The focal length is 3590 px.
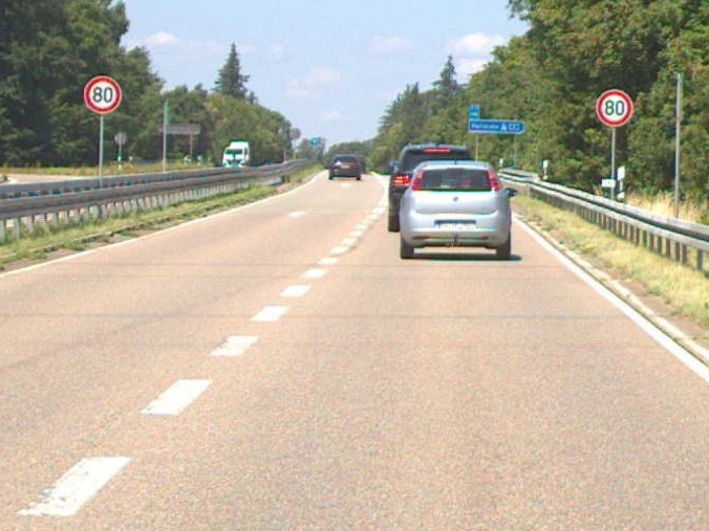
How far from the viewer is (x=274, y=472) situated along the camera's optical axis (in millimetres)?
17437

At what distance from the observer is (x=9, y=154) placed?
5351 cm

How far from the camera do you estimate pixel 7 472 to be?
17.4 metres

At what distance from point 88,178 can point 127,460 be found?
154ft

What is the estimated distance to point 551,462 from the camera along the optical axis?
18137 mm

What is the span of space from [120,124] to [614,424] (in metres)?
53.2

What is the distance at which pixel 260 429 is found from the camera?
1993 centimetres

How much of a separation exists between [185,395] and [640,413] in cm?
299

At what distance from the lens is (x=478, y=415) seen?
21.1m

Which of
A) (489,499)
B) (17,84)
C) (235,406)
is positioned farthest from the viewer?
(17,84)

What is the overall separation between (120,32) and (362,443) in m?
54.6

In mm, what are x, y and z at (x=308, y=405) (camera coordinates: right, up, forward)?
(-275, -850, 21889)

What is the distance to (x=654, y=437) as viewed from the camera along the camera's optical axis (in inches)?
776

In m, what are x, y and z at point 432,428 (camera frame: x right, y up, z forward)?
(0.44, -0.91, 20.12)

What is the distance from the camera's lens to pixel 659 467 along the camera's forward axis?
1789 cm

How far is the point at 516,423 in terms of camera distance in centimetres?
2075

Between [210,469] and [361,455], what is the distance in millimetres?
1119

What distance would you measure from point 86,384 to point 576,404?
3531 mm

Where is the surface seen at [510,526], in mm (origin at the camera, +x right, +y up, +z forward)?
(650, -1083, 15037)

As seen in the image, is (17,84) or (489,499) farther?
(17,84)

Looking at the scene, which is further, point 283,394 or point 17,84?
point 17,84

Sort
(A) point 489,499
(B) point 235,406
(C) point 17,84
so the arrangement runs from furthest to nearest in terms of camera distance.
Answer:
1. (C) point 17,84
2. (B) point 235,406
3. (A) point 489,499
